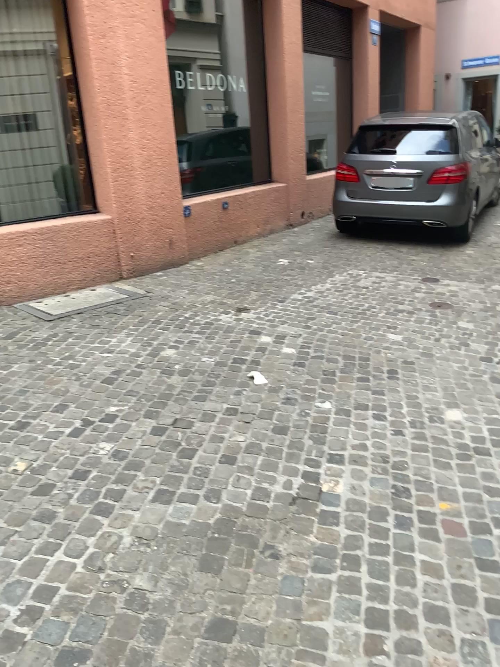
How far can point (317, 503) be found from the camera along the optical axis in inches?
93.2

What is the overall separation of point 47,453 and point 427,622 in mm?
1791

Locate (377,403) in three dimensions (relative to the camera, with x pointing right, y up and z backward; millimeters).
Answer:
(742, -447, -3191)

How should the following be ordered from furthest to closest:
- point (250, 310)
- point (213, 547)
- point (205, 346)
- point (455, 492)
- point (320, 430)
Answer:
1. point (250, 310)
2. point (205, 346)
3. point (320, 430)
4. point (455, 492)
5. point (213, 547)

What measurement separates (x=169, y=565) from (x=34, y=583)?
47cm

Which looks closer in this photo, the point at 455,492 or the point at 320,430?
the point at 455,492

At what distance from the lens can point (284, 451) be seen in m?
2.73

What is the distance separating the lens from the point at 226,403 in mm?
3162

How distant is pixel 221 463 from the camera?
2.62 meters

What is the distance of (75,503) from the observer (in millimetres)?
2320

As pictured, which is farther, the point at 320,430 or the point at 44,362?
the point at 44,362

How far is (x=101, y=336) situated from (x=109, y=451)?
5.00 feet

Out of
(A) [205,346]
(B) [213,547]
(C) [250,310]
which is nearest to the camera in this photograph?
(B) [213,547]

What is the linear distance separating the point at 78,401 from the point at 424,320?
9.02 ft

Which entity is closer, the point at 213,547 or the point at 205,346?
the point at 213,547

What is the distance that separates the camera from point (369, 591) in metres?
1.93

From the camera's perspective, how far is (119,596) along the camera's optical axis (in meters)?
1.89

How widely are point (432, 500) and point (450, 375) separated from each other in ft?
4.36

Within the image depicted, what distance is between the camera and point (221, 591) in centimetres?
192

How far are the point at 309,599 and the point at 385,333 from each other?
260 cm

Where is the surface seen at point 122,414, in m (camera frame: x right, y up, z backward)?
(-0.69, -0.48, -3.02)

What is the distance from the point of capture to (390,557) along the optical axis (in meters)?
2.08

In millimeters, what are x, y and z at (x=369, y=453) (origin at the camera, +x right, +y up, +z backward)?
(594, -624, -2721)
